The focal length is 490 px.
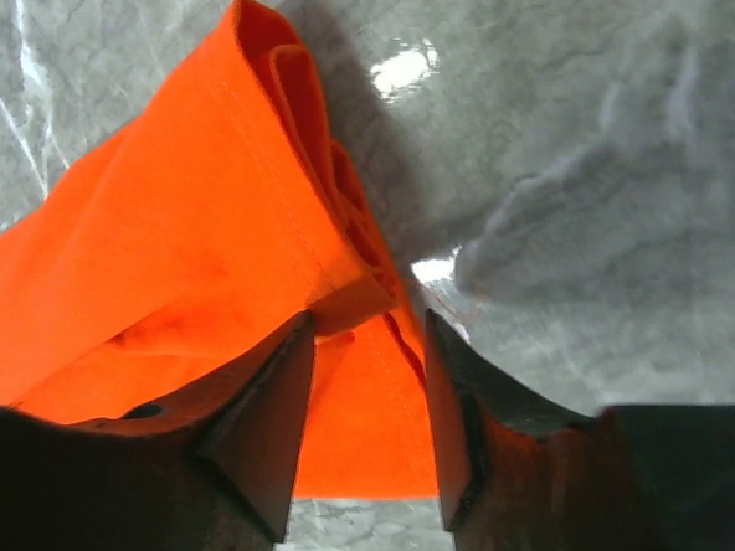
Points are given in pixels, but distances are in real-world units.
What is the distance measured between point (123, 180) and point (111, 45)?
4.9 centimetres

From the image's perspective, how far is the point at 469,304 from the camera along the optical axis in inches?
6.27

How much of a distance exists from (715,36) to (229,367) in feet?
0.418

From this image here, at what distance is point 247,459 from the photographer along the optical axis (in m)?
0.082

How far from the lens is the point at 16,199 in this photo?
0.737ft

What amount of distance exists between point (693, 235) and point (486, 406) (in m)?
0.086

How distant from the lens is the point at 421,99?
13.5cm

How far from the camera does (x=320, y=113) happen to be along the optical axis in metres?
0.129

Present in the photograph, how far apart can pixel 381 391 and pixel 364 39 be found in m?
0.119

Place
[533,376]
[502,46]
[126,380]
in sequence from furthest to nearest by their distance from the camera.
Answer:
[126,380]
[533,376]
[502,46]

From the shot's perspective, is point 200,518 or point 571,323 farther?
point 571,323

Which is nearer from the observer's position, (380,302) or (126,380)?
(380,302)

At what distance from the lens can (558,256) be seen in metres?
0.140

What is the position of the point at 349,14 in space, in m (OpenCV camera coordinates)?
(-0.005, -0.071, 0.131)

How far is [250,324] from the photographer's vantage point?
0.178 m

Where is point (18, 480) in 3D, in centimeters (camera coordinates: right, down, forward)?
(-2.6, 1.5, 3.7)

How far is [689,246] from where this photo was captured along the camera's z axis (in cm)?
12.5

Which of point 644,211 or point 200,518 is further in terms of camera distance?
point 644,211

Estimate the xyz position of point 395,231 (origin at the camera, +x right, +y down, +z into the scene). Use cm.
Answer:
(0.9, -1.4, 15.7)

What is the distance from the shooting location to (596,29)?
0.364 ft

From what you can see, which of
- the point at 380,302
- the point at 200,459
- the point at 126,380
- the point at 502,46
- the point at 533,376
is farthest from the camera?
the point at 126,380

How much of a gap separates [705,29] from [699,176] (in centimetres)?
3.4

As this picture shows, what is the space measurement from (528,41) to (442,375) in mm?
84
